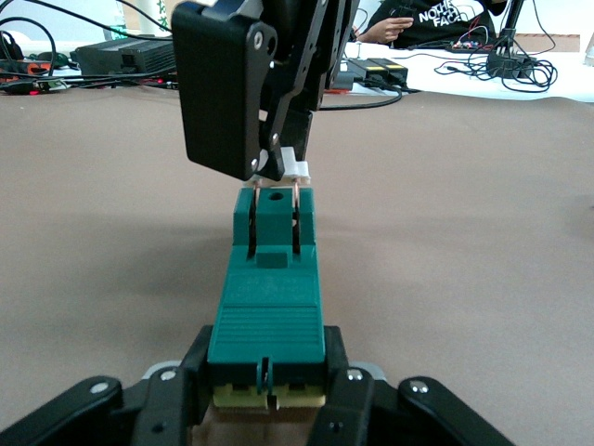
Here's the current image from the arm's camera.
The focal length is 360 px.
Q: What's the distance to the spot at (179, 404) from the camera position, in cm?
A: 9.4 cm
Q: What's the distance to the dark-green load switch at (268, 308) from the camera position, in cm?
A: 14.7 cm
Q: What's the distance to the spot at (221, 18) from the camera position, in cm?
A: 12.6 cm
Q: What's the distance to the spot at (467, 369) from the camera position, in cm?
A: 15.9 cm
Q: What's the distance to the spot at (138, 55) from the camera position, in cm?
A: 61.3 cm
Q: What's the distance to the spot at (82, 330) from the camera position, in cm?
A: 17.6 cm
